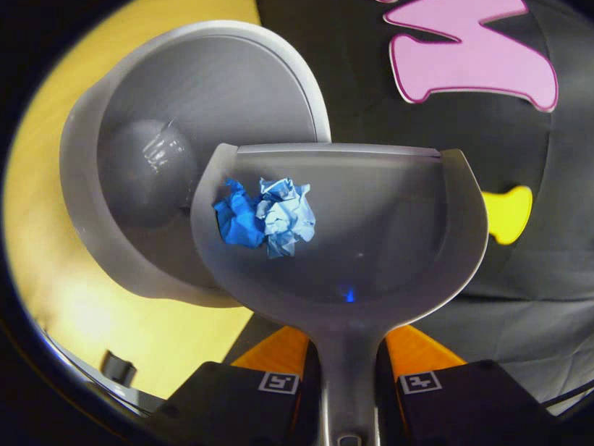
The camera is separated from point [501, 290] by 40 centimetres.
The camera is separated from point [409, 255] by 16 centimetres.
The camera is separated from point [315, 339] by 11 centimetres.
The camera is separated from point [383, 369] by 8 centimetres.
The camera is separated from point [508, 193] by 27 centimetres.
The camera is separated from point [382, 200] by 18 centimetres.
